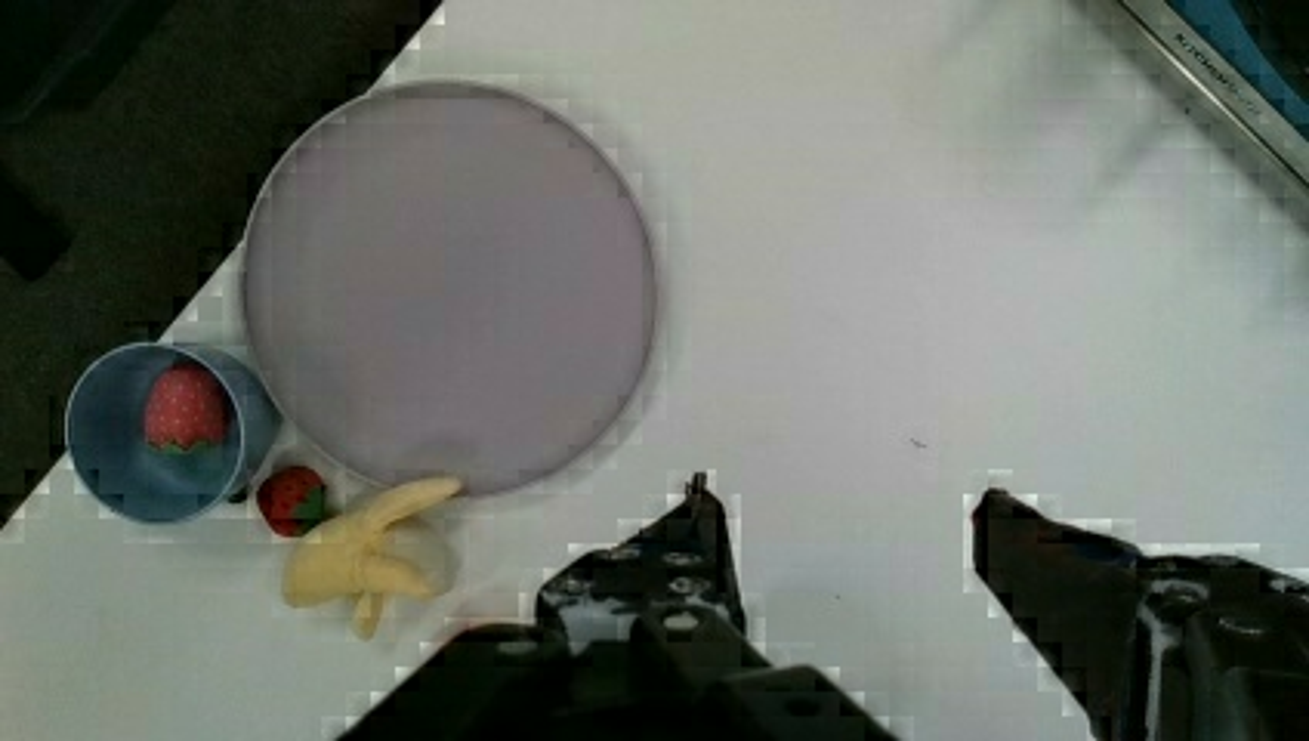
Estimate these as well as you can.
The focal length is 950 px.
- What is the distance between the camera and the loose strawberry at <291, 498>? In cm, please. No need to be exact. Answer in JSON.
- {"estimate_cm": 53}
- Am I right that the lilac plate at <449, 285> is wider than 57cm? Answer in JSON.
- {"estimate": false}
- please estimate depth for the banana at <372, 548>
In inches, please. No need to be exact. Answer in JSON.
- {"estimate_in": 20}
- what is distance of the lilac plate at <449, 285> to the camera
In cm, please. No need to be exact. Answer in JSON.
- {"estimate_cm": 54}
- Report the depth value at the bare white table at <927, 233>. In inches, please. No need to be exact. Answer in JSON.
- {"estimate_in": 22}
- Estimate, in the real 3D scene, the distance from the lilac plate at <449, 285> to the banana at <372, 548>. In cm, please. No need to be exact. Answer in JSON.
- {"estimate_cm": 15}
